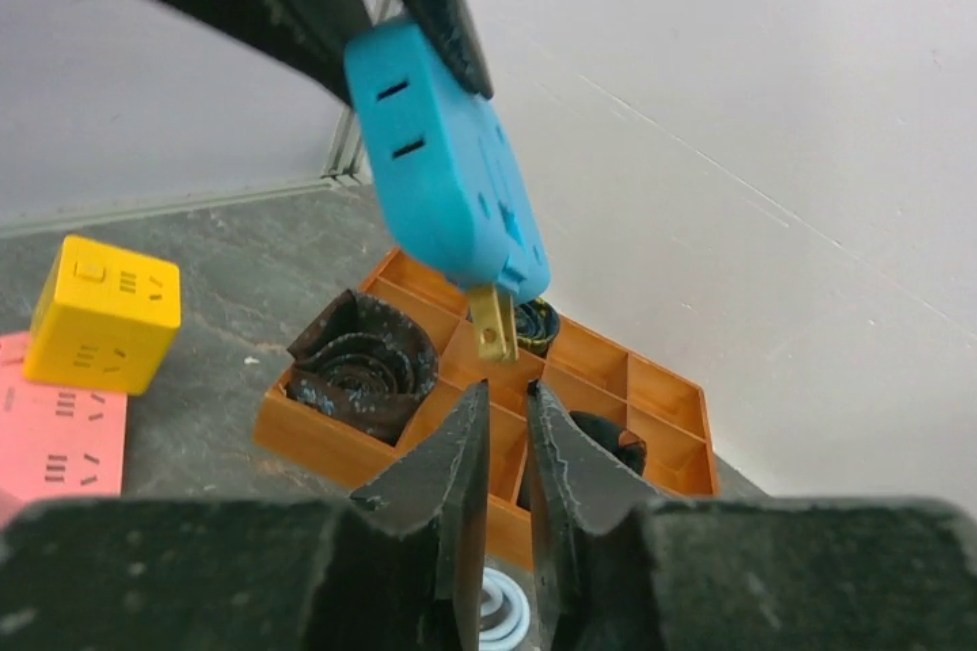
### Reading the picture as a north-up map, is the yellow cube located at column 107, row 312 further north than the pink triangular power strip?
yes

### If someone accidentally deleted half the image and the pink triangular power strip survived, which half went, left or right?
right

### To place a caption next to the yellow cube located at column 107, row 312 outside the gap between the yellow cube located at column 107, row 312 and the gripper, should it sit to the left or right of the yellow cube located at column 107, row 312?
left

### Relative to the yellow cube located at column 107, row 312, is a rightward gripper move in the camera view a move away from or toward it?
away from

